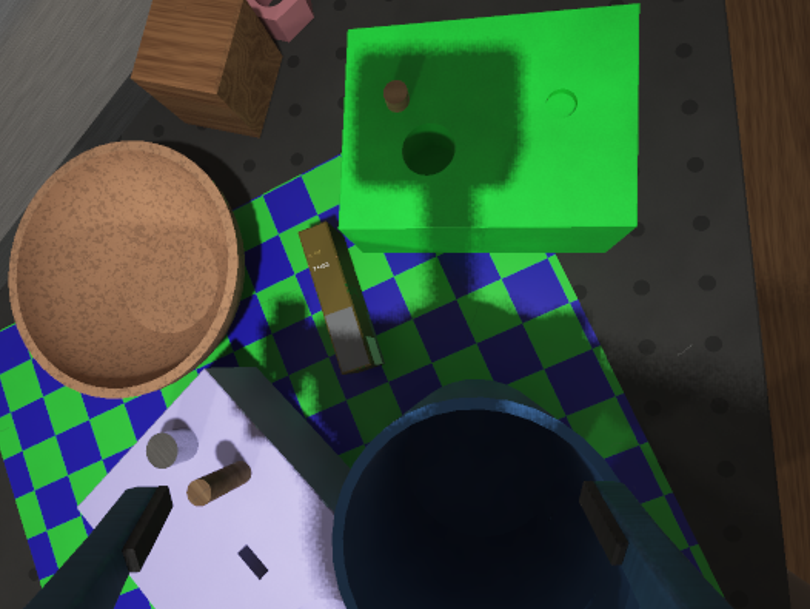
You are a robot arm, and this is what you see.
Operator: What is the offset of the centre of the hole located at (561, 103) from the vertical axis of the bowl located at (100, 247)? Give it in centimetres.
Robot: 20.5 centimeters
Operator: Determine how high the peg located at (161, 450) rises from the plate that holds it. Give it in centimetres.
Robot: 1.4 centimeters
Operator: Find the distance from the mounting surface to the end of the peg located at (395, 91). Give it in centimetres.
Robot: 0.7 centimeters
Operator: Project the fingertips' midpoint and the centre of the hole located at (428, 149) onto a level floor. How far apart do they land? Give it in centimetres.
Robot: 11.1 centimeters
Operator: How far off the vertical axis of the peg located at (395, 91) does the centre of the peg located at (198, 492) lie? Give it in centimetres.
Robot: 16.6 centimeters
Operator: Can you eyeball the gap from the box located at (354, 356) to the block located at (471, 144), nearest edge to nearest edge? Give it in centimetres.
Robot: 0.7 centimeters
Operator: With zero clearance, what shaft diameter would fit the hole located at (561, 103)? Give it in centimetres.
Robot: 1.2 centimeters
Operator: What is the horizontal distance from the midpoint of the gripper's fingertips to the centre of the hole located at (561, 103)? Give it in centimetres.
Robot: 13.5 centimeters
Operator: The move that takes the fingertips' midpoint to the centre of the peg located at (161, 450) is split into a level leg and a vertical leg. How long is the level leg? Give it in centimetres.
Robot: 10.4 centimeters
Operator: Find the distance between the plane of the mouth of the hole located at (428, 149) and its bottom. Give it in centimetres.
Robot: 2.1 centimeters
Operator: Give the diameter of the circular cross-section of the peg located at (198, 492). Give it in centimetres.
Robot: 0.9 centimeters
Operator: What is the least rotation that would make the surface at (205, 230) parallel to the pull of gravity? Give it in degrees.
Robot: 51°
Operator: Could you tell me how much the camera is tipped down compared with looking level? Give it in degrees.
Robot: 79°
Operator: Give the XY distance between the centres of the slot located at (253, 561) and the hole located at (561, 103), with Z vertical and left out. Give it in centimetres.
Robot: 21.9 centimeters
